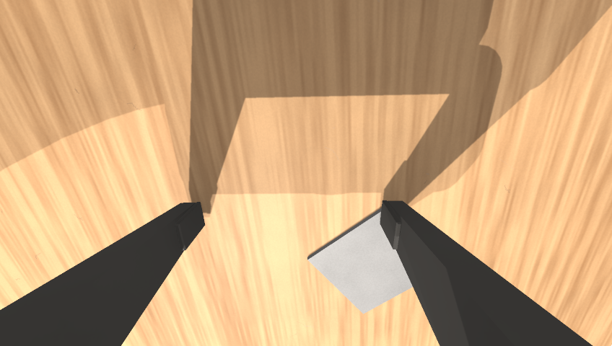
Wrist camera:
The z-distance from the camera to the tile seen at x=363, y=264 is 12.5 cm.
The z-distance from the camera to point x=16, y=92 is 9.8 cm.
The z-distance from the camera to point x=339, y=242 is 12.0 cm.
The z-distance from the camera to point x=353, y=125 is 10.1 cm.
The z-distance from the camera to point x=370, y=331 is 14.7 cm.
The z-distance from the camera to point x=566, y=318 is 14.0 cm.
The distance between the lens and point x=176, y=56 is 9.2 cm.
